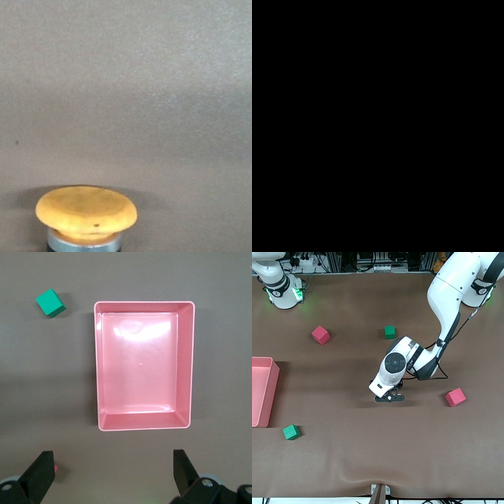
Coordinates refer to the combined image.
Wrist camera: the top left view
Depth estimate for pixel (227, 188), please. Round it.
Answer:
7 inches.
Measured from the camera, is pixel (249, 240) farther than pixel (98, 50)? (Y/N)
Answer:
Y.
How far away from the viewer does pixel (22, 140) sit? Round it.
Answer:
6 inches.
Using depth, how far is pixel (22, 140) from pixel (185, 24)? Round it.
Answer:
3 inches.
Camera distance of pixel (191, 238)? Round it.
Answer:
7 inches.
